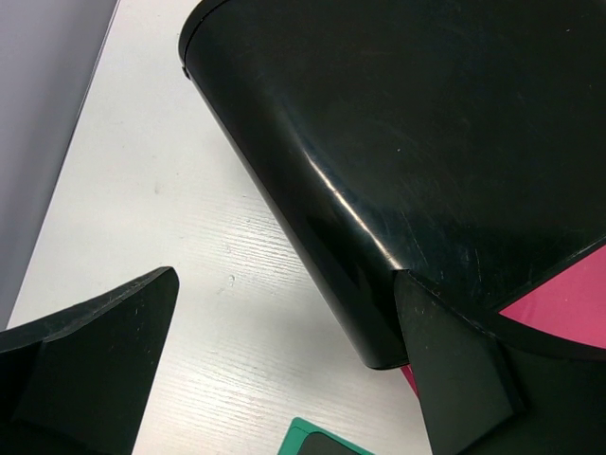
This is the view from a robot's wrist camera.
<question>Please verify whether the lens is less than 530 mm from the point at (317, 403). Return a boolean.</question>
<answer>True</answer>
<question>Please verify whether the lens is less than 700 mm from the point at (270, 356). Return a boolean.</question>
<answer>True</answer>
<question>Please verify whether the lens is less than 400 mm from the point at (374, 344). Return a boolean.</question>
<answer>True</answer>
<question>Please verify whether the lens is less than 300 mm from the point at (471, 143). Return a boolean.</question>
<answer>True</answer>
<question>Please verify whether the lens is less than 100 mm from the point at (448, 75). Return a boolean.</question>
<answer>False</answer>
